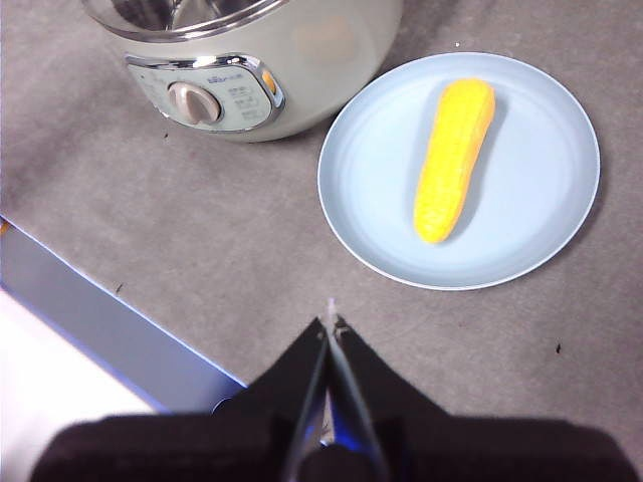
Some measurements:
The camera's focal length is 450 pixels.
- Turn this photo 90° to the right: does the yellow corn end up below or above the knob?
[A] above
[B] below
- B
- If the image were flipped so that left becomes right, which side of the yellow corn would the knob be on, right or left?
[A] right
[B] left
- A
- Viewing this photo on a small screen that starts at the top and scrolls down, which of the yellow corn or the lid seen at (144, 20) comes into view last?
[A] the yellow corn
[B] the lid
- A
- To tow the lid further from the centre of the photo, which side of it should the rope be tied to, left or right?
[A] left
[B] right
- A
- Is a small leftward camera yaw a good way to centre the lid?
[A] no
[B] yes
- B
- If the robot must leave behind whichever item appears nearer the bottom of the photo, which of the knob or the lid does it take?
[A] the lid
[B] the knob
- A
